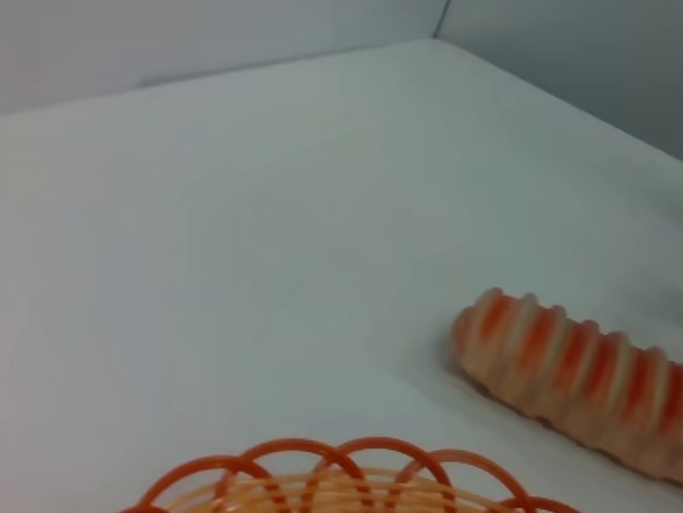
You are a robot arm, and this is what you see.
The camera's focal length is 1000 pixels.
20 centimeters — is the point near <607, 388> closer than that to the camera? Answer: No.
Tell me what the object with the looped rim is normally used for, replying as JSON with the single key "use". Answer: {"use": "holding or serving items such as bread or fruit"}
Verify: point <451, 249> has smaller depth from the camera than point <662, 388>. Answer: No.
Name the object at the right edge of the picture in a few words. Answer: A toy sausage or ridged food-like item
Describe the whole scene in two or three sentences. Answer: A plain, pale surface fills most of the view, with light grey walls or panels behind it. A ridged, sausage-like item in orange-red and tan lies on the right, partly cut off by the edge of the picture. At the bottom, the looped orange rim of what looks like a woven basket is partly visible.
